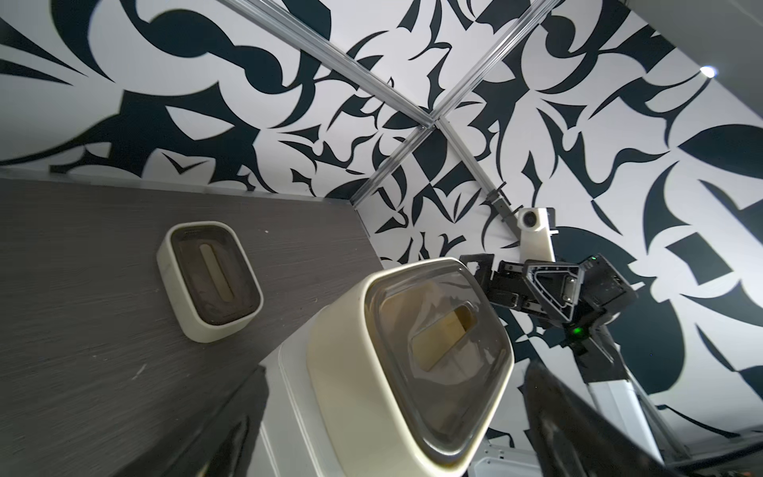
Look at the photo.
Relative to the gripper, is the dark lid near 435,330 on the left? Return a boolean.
False
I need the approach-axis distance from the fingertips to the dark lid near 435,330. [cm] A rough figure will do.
9
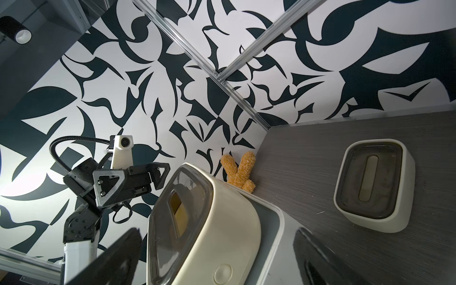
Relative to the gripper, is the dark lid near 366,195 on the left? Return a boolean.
False
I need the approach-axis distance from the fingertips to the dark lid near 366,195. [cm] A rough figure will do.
22
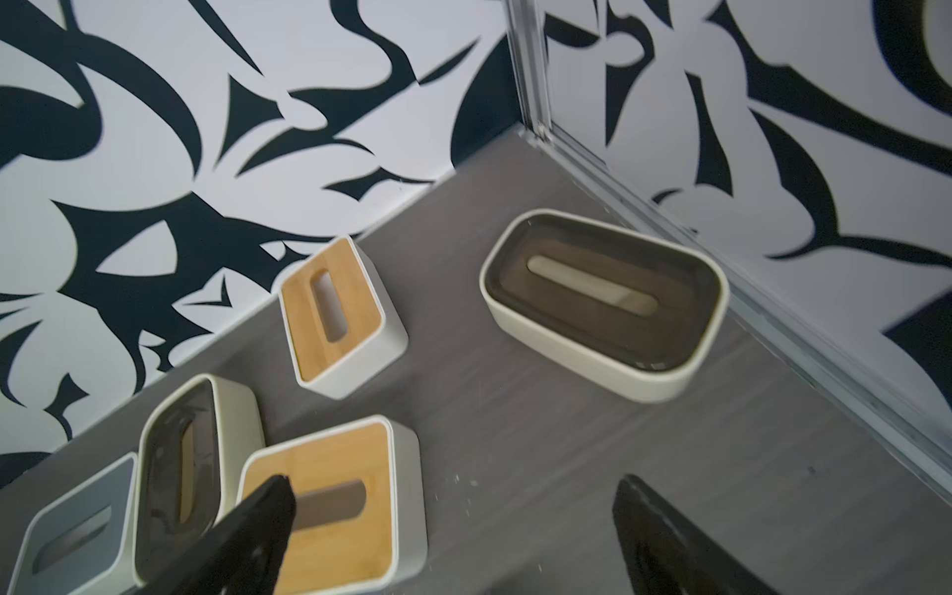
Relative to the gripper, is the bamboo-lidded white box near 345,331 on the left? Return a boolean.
True
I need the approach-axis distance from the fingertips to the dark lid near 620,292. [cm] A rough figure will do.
20
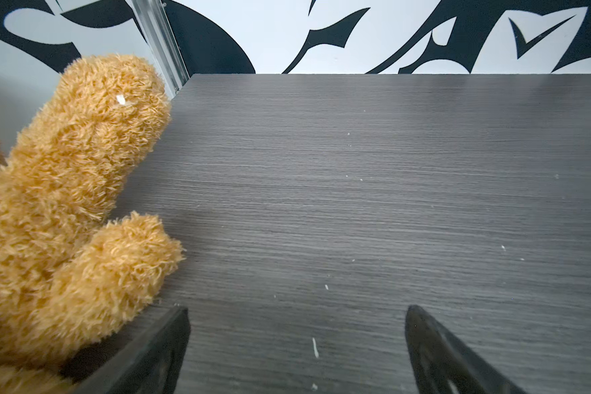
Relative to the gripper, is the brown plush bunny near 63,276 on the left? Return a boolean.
True
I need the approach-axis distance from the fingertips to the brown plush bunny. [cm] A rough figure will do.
2
